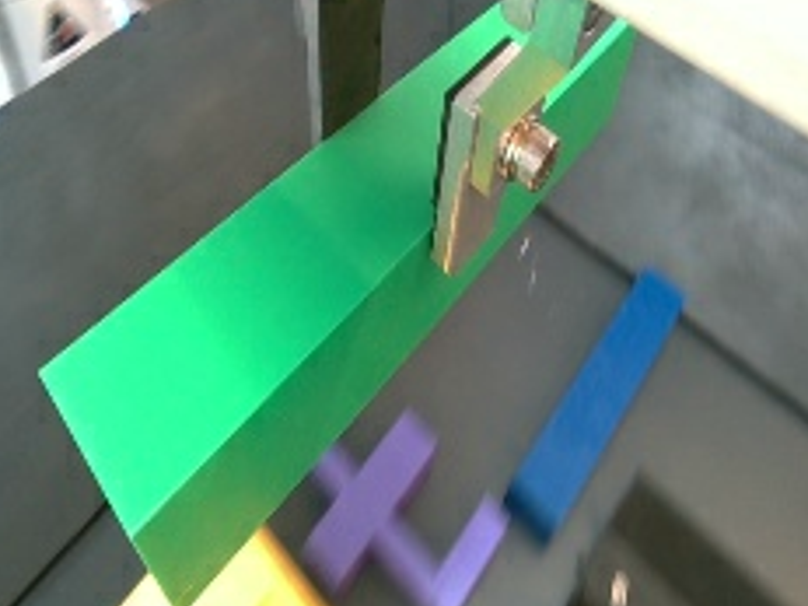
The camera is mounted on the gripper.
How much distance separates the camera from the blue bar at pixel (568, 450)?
384 mm
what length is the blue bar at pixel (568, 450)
198 mm
